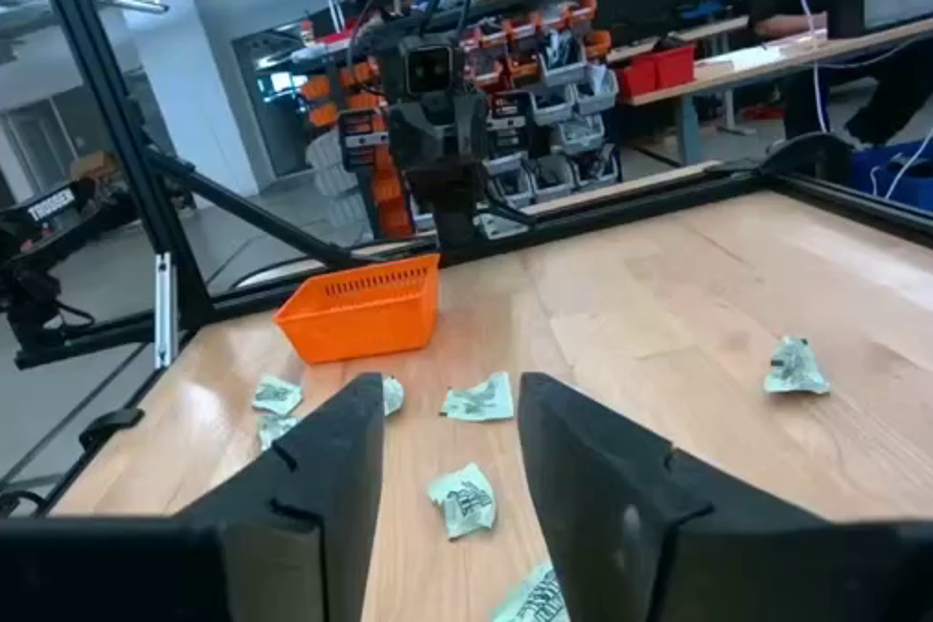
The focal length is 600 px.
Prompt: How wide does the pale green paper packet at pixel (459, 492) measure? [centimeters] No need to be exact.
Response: Approximately 3 cm

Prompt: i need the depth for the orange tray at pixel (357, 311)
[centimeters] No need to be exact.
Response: Approximately 54 cm

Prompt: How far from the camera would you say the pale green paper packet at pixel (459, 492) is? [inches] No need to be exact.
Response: Approximately 14 in

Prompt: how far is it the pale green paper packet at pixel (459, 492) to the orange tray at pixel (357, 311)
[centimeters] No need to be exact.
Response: Approximately 22 cm

